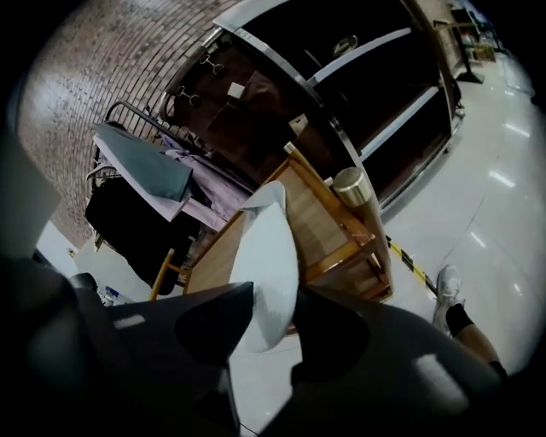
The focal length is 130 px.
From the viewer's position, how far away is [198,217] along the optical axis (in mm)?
536

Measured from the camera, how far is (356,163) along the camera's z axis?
1.192 ft

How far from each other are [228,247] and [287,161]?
0.28 metres

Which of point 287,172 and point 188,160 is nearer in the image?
point 287,172

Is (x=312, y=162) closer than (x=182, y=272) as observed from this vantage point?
Yes

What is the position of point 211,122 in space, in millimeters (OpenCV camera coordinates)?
(-164, -247, 267)

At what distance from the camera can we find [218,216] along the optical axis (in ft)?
1.82

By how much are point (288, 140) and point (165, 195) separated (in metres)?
0.41

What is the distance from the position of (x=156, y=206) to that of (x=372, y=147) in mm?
776

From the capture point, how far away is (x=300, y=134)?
328 mm

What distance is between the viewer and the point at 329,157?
38.0cm

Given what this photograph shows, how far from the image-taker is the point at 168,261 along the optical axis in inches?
18.26

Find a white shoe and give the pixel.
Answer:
(445, 287)

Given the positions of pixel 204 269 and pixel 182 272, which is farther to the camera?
pixel 182 272

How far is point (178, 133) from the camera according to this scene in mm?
418

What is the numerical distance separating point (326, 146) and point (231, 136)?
0.28m

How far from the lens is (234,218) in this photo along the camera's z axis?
0.39 metres

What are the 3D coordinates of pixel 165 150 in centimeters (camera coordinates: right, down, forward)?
(-41.5, -25.6, 36.7)
